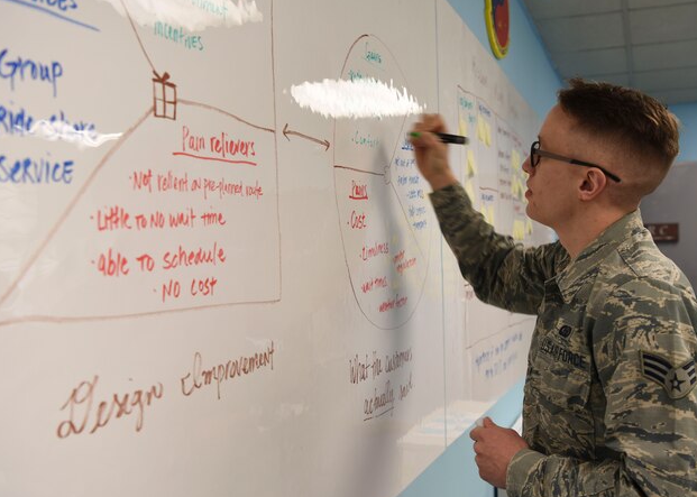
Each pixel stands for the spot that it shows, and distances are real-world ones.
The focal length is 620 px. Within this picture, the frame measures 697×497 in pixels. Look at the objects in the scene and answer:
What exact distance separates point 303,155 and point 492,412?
1.55m

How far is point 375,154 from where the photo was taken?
48.7 inches

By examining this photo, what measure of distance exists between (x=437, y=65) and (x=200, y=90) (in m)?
0.99

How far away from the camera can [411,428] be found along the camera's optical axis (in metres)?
1.38

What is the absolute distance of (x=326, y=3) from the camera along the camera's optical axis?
1.05m

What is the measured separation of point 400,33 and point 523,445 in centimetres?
89

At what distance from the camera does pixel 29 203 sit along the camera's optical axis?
1.76 feet

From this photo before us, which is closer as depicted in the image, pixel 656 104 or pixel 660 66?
pixel 656 104

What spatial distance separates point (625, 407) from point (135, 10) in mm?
854

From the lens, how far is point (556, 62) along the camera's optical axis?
13.4 ft

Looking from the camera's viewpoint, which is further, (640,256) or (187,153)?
(640,256)

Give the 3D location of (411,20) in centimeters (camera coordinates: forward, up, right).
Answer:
(144, 52, 14)

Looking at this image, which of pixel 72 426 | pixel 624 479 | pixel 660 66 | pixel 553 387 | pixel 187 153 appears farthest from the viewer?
pixel 660 66

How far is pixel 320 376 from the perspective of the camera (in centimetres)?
101

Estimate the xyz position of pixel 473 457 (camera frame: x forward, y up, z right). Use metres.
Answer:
(2.02, -0.68, 0.41)

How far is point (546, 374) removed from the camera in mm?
1137

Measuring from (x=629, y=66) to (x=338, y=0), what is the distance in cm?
368

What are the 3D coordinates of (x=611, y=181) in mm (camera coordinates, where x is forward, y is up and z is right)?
(1169, 125, 489)

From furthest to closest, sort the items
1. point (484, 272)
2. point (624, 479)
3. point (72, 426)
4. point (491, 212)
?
point (491, 212) > point (484, 272) > point (624, 479) > point (72, 426)

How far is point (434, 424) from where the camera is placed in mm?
1540

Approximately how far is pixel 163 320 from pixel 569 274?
0.76 meters

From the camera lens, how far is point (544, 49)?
379 cm

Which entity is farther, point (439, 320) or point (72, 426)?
point (439, 320)
